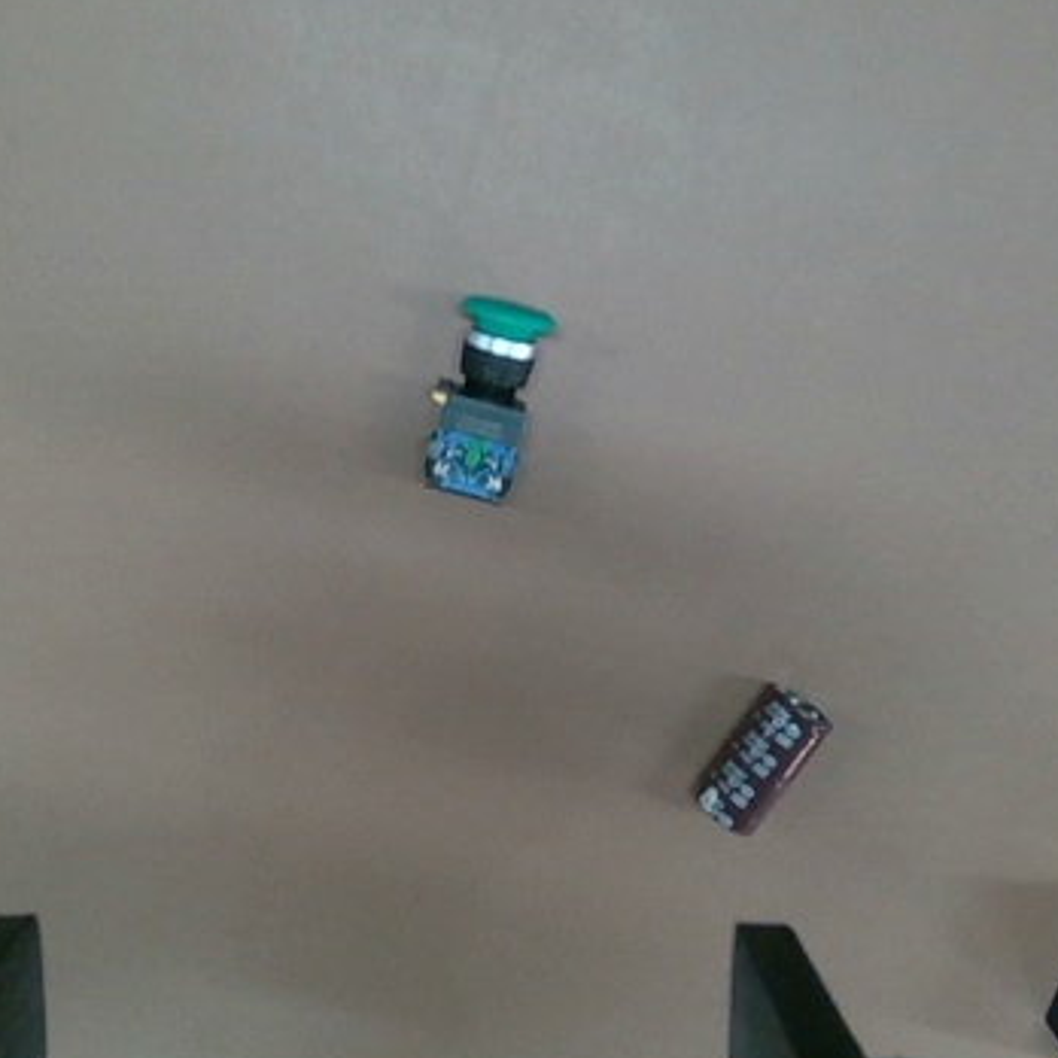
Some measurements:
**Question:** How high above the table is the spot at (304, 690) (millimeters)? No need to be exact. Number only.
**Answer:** 0

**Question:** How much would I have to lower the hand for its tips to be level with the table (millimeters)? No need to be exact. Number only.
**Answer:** 345

